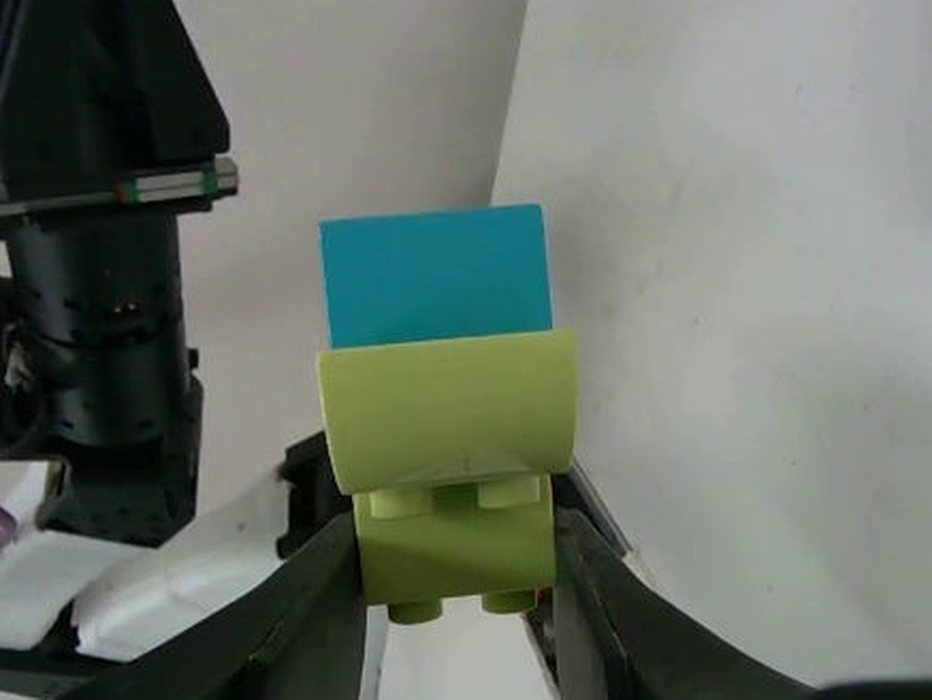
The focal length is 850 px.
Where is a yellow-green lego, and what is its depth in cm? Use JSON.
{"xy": [448, 430], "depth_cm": 11.7}
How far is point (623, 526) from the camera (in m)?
0.415
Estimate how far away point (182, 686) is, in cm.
7.6
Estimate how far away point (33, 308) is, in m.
0.287
